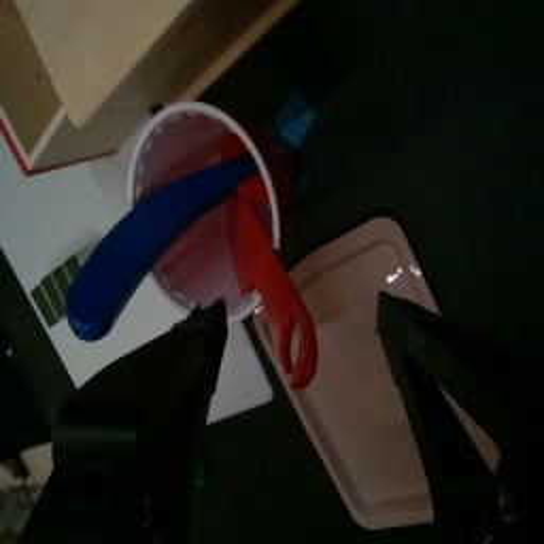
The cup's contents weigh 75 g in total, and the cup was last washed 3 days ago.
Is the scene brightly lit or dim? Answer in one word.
Dim
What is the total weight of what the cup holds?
The cup's contents weigh 75 g in total.
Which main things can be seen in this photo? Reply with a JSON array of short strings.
["cup", "blue-handled utensil", "red-handled utensil", "pink tray", "wooden box-like object", "flat white surface", "black gripper fingers"]
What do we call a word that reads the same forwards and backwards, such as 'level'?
A word that reads the same in both directions is called a palindrome.
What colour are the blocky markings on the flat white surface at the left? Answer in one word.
Green
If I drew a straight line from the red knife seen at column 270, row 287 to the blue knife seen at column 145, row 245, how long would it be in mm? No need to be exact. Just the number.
76
